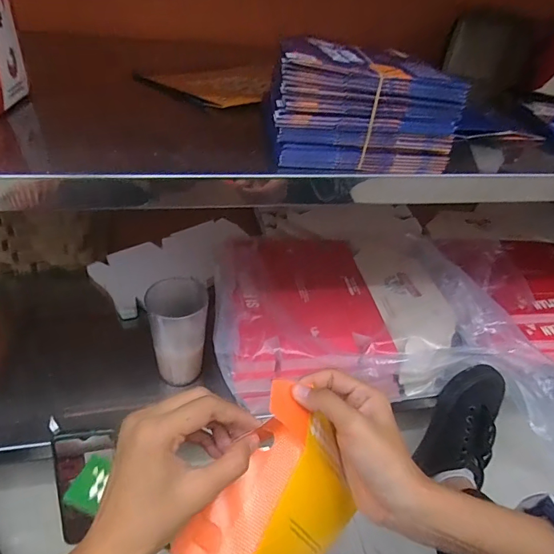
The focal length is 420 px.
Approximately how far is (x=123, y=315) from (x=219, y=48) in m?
0.570

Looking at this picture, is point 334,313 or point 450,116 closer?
point 450,116

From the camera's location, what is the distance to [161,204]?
2.591 ft

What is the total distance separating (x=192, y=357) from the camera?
1.938 ft

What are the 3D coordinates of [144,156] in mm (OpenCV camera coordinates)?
(-248, -226, 785)

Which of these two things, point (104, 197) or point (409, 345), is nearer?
point (409, 345)

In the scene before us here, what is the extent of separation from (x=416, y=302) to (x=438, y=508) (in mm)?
458

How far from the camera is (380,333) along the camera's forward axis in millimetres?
627

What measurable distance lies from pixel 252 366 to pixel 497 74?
2.272 feet

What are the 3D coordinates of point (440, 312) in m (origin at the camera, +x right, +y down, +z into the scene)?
(0.263, 0.057, 0.671)

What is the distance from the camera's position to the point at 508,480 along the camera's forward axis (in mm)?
718

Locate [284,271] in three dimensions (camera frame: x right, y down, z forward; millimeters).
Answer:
(12, -10, 713)

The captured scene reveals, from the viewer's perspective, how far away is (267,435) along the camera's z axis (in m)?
0.288

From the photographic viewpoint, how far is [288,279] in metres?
0.701

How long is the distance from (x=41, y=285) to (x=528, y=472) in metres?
0.916

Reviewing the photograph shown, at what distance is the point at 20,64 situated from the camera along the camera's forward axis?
439 mm

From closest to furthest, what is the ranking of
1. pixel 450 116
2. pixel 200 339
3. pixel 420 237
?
pixel 450 116, pixel 200 339, pixel 420 237

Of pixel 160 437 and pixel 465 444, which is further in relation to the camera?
pixel 465 444

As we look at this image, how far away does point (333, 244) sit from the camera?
0.786m

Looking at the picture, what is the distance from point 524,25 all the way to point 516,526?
78.0 cm

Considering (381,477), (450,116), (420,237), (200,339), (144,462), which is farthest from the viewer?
(420,237)

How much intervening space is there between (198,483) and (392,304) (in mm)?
514

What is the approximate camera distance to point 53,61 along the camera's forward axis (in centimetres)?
69.2
